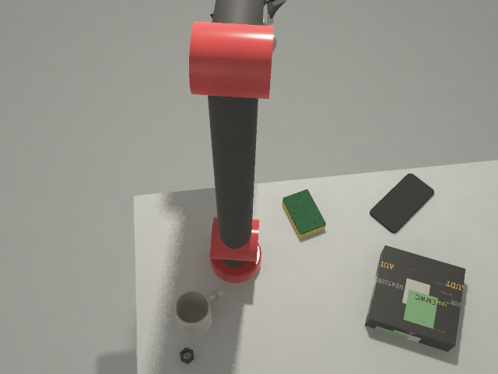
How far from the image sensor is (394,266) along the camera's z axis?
1158 millimetres

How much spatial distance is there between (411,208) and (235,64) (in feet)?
2.570

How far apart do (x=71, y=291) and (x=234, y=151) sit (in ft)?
4.479

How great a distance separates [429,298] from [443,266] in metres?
0.082

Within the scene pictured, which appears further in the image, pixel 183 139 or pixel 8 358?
pixel 183 139

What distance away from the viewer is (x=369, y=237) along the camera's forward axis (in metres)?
1.243

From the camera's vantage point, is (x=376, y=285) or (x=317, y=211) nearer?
(x=376, y=285)

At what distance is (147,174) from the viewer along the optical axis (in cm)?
217.5

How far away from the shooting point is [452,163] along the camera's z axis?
2.226m

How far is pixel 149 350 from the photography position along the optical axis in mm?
1109

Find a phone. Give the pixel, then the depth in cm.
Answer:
(401,202), 127.9 cm

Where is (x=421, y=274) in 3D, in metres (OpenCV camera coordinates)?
(0.354, 0.180, 1.151)

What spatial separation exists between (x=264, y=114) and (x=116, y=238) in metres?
0.794

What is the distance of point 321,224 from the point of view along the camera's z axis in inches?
48.35

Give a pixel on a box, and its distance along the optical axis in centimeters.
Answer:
[416, 298], 112.4 centimeters

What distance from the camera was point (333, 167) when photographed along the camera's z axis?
2.207 meters

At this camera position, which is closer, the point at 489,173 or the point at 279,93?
the point at 489,173

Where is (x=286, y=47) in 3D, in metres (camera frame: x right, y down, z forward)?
(0.170, -0.630, 2.528)

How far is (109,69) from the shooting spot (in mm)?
2442
